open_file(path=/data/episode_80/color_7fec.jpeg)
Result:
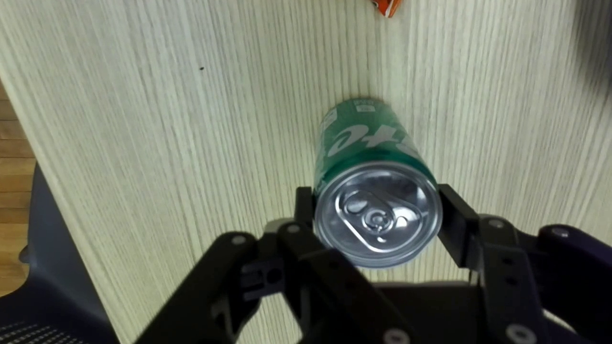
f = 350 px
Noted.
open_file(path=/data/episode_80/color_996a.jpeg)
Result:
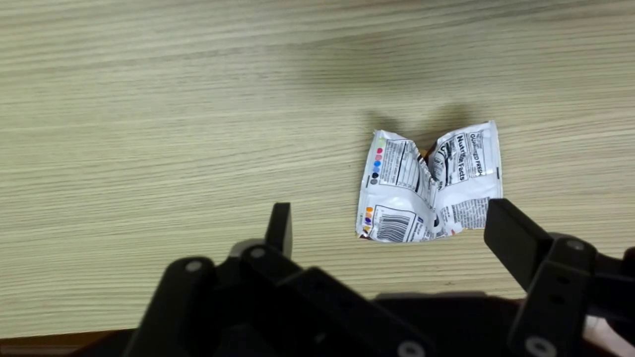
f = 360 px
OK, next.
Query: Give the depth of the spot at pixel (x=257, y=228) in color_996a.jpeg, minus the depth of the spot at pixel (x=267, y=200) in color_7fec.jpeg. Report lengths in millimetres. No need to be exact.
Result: 84 mm
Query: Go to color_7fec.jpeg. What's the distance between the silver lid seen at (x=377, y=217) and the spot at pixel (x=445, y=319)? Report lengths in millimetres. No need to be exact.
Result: around 65 mm
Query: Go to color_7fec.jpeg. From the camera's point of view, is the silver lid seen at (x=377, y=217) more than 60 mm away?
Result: yes
